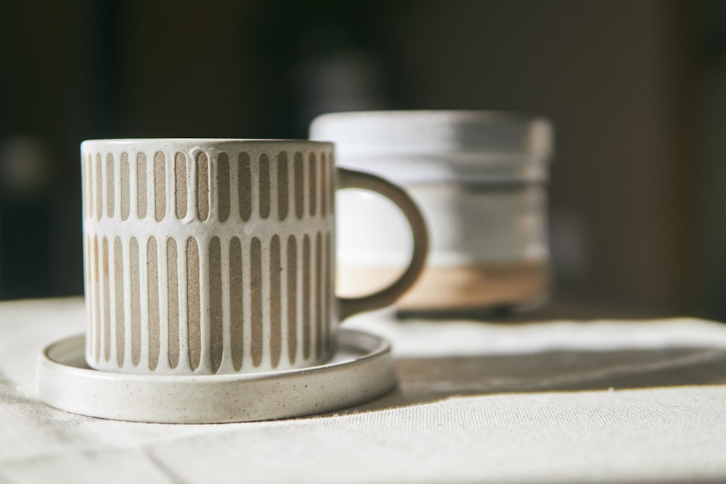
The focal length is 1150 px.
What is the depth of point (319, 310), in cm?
40.9
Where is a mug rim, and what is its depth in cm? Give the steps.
Pixel: (200, 142)
Edge pixels: (80, 142), (333, 144)
Apparent span = √((333 - 80)² + (144 - 142)²) = 253 px
Real span ≈ 8.5 cm
Depth = focal length × real span / apparent span = 1150 × 8.5 / 253 = 38.6 cm
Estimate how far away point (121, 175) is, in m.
0.386
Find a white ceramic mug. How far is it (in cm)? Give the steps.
Pixel: (220, 255)
Edge pixels: (86, 260), (426, 243)
Apparent span = √((426 - 86)² + (260 - 243)²) = 340 px
Real span ≈ 11.5 cm
Depth = focal length × real span / apparent span = 1150 × 11.5 / 340 = 38.9 cm
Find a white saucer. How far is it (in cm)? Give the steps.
Pixel: (215, 392)
Edge pixels: (38, 392), (396, 381)
Apparent span = √((396 - 38)² + (392 - 381)²) = 358 px
Real span ≈ 11.8 cm
Depth = focal length × real span / apparent span = 1150 × 11.8 / 358 = 37.9 cm
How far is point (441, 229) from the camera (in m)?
0.566
